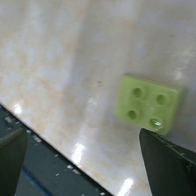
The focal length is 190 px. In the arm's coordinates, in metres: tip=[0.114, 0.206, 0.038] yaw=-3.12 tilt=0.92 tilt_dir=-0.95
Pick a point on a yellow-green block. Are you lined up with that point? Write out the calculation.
Yellow-green block: pixel (149, 105)
Where the gripper would land if it went straight down: (104, 123)
Gap right in the picture ≈ 0.046 m
Gap up in the picture ≈ 0.023 m
Picture right, in the arm's axes = (cos(yaw), sin(yaw)) = (cos(-3.12), sin(-3.12)) = (-1.000, -0.022)
Picture up, in the arm's axes = (-sin(yaw), cos(yaw)) = (0.022, -1.000)
Move = gap right × picture right + gap up × picture up = 0.046 × (-1.000, -0.022) + 0.023 × (0.022, -1.000) = (-0.045, -0.024) m
New position = tip + move = (0.114, 0.206) + (-0.045, -0.024) = (0.069, 0.182) m
Distance to move = √((-0.045)² + (-0.024)²) = 0.051 m
Lined up (within 0.02 m)? 0.051 ≥ 0.02, so no
